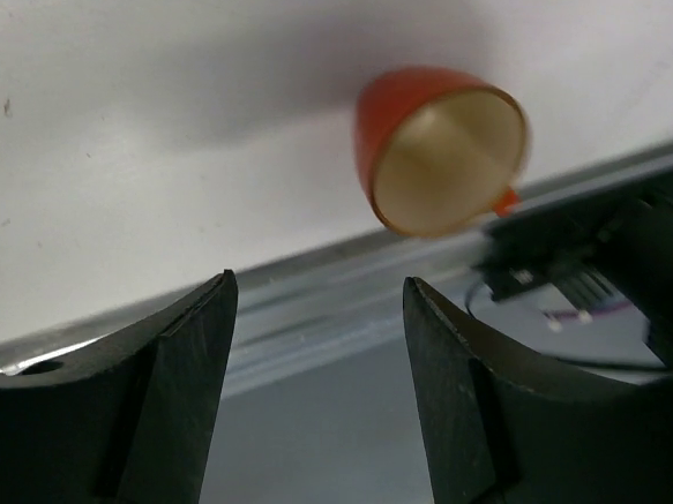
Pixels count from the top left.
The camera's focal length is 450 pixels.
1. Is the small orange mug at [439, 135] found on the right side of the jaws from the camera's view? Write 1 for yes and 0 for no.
1
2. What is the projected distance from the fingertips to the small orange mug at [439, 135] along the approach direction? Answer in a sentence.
Along the tool axis, the small orange mug at [439, 135] sits beyond the tool tip by 4 centimetres.
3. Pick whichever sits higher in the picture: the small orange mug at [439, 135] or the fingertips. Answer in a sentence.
The small orange mug at [439, 135] is higher in the picture.
